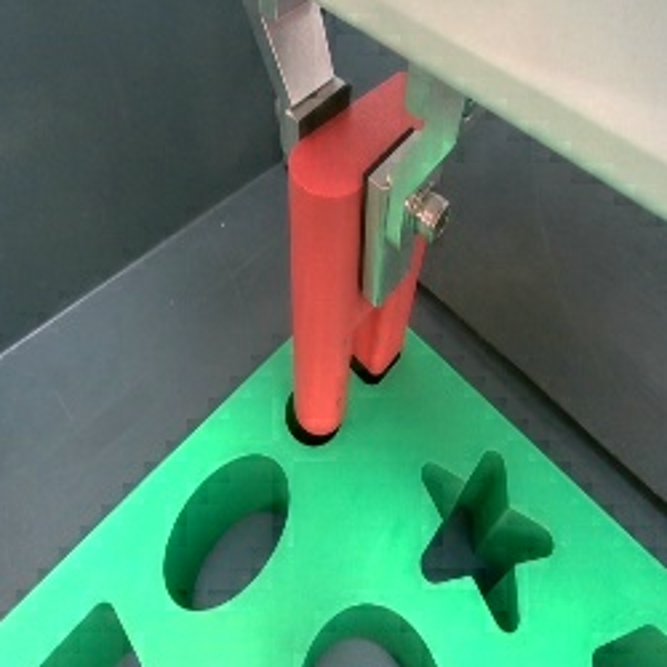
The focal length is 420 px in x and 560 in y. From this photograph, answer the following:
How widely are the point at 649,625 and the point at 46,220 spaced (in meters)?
0.348

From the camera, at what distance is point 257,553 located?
8.19 inches

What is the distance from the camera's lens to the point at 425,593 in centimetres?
16.1

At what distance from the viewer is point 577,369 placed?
24.7 centimetres

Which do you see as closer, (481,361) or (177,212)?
(481,361)

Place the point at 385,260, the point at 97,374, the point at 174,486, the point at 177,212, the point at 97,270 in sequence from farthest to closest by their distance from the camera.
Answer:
the point at 177,212 → the point at 97,270 → the point at 97,374 → the point at 174,486 → the point at 385,260

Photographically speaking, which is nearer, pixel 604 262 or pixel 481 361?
pixel 604 262

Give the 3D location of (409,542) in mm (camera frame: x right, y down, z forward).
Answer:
(31, 64, 170)

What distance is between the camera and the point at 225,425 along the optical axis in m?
0.191

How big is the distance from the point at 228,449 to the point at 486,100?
151 millimetres

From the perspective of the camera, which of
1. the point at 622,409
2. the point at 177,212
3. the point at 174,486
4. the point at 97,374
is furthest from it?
the point at 177,212

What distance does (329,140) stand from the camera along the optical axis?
123mm

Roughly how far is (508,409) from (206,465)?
0.183 metres

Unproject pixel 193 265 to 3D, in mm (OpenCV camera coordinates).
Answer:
(-104, -38, 308)

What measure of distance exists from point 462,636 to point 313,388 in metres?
0.089

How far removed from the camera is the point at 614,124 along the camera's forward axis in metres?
0.063

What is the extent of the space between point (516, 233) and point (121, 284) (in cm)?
27.2

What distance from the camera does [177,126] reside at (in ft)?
0.976

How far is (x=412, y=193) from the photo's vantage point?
111 mm

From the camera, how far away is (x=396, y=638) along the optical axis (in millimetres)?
173

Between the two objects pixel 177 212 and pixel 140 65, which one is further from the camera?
pixel 177 212

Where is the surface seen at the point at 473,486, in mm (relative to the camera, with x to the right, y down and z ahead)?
(71, 58, 210)

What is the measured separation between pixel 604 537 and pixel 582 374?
92 millimetres
